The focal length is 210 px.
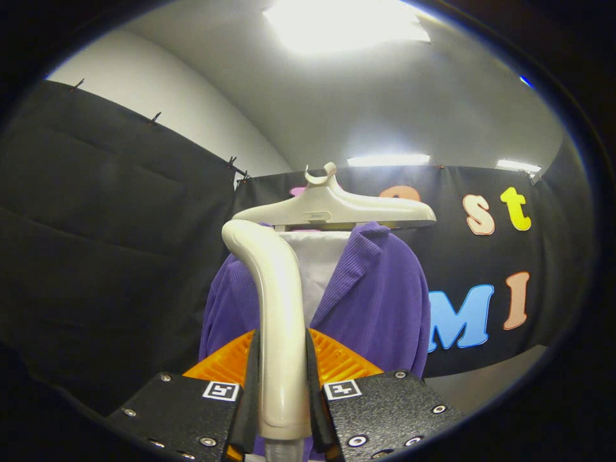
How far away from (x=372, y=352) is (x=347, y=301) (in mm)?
87

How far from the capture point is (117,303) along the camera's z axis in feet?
1.504

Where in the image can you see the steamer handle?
[274,308]

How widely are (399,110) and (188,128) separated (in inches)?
91.42

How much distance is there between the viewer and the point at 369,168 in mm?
1061

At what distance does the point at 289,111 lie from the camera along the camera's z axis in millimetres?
2306

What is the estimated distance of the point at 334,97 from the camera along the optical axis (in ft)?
6.540

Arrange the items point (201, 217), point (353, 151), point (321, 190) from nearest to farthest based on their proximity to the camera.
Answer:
point (321, 190) → point (201, 217) → point (353, 151)

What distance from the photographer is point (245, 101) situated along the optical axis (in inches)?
83.50

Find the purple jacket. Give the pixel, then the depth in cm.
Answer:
(377, 302), 24.0 cm

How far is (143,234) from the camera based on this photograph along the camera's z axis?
610 mm

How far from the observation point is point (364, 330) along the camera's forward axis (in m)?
0.227

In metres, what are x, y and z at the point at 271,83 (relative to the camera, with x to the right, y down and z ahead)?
(-0.342, -1.955, 1.803)

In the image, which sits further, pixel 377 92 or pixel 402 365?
pixel 377 92

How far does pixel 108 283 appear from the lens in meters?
0.443

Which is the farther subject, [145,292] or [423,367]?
[145,292]

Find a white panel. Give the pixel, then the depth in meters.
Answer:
[320,262], 0.297 meters

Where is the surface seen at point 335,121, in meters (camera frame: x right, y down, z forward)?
(0.405, -1.655, 2.423)

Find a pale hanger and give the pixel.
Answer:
[338,208]

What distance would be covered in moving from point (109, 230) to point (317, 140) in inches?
117.14

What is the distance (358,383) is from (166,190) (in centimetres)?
97.8
